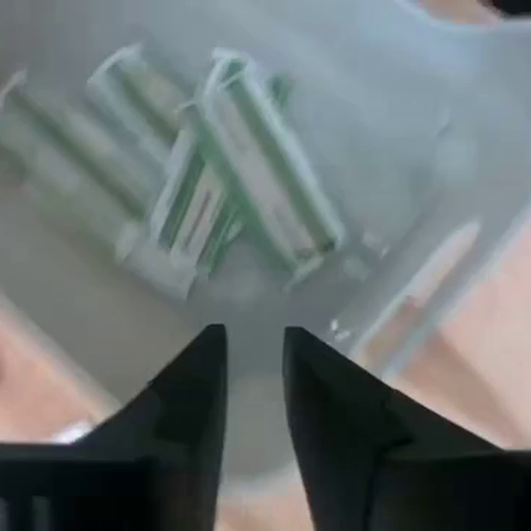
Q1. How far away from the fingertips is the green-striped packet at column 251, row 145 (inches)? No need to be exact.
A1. 4 inches

